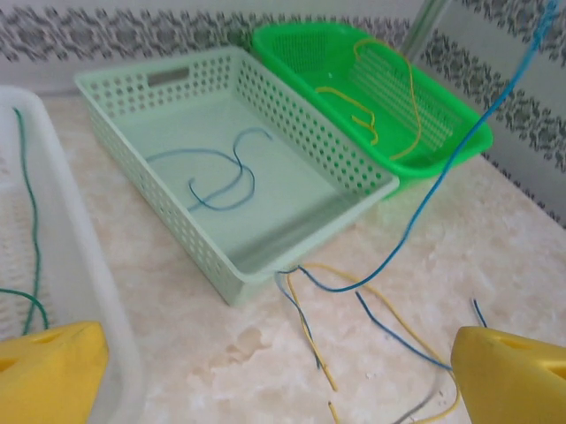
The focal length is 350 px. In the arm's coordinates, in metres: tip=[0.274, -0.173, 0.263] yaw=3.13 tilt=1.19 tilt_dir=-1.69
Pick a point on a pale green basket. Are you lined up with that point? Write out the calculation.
Pale green basket: pixel (158, 195)
Going straight down, the gripper lands: below the image
Gap right in the image: about -0.079 m
Gap up in the image: about 0.219 m
Image right, in the arm's axes = (cos(yaw), sin(yaw)) = (cos(3.13), sin(3.13)) = (-1.000, 0.012)
Image up, in the arm's axes = (-sin(yaw), cos(yaw)) = (-0.012, -1.000)
Move = gap right * image right + gap up * image up = -0.079 * (-1.000, 0.012) + 0.219 * (-0.012, -1.000) = (0.076, -0.220) m
Target = tip + move = (0.274, -0.173) + (0.076, -0.220) = (0.350, -0.393) m
Distance to move = sqrt(0.076^2 + (-0.220)^2) = 0.233 m
Lined up (within 0.02 m)? 0.233 >= 0.02, so no
